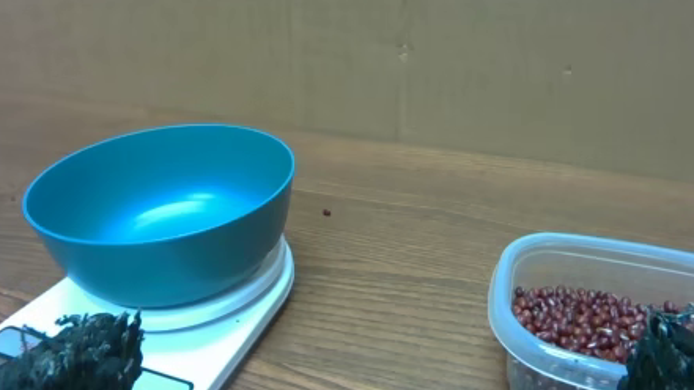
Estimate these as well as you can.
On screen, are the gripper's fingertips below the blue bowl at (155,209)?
yes
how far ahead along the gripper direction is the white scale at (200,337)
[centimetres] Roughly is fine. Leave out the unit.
16
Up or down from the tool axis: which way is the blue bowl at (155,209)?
down
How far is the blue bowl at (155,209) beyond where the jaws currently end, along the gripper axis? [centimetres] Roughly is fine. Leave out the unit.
27
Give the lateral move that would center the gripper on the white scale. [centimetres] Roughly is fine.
left by 12
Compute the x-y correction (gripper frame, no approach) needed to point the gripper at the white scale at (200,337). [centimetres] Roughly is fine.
left by 12; down by 16
